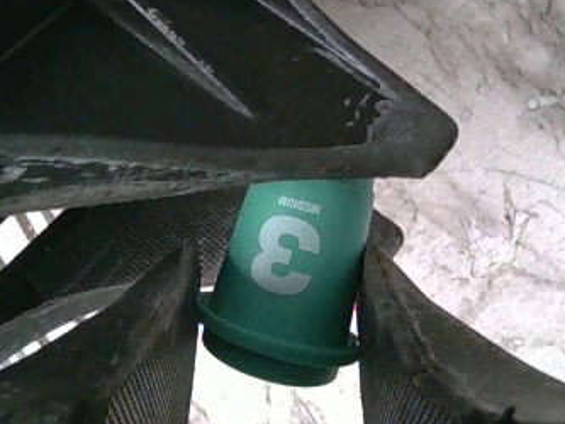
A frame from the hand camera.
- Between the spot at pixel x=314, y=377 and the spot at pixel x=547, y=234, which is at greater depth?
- The spot at pixel x=547, y=234
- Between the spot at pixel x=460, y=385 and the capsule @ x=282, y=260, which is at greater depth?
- The capsule @ x=282, y=260
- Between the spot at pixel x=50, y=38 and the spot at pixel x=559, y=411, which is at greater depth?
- The spot at pixel x=50, y=38
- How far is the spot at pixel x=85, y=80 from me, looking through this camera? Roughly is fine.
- 12 centimetres
